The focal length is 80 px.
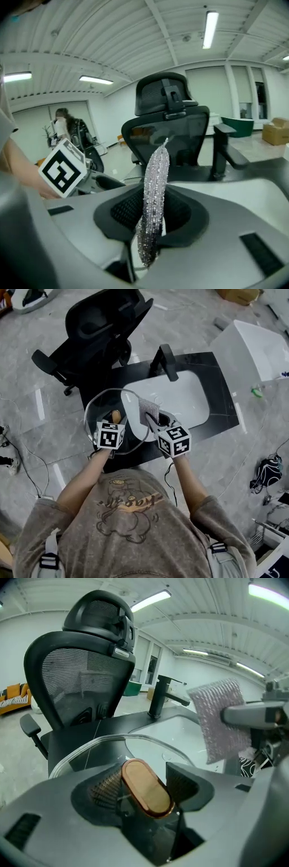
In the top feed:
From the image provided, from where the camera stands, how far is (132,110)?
3749 millimetres

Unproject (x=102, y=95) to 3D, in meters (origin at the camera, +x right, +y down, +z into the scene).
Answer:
(-2.319, -2.634, 4.118)

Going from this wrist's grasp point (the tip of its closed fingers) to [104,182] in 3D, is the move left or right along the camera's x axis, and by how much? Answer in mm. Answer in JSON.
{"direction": "left", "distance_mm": 118}

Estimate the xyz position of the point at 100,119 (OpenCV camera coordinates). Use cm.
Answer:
(-229.6, -127.3, 411.3)

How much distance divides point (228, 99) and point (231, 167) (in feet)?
11.945

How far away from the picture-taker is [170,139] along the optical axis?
1.522ft

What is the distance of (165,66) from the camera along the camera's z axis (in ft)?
7.986

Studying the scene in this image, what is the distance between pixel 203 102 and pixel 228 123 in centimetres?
117.9

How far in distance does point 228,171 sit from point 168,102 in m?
0.363

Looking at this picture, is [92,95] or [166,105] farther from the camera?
[92,95]

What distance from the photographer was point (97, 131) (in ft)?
13.255

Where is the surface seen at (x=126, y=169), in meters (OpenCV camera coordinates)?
(-0.422, 0.599, 1.956)

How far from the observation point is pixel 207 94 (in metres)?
2.309

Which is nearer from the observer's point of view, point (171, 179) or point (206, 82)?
point (171, 179)

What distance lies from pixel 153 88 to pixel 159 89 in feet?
0.090

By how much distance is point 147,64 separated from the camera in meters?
2.345

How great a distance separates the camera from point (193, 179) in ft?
0.897

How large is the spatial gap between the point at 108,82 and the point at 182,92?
10.249 ft

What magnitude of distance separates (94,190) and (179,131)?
44.5 cm

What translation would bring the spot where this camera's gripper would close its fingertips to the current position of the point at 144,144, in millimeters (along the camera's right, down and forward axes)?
(-5, -53, 346)

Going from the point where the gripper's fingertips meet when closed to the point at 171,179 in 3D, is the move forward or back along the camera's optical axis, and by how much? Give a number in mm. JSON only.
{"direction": "forward", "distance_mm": 202}

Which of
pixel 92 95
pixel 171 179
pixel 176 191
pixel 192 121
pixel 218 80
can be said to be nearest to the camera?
pixel 176 191

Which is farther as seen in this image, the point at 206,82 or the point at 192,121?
the point at 206,82

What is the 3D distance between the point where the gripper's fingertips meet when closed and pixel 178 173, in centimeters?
26.8

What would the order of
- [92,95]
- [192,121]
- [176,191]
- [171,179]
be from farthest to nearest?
[92,95] → [192,121] → [171,179] → [176,191]

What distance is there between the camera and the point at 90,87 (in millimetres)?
2477

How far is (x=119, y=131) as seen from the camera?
4.459 meters
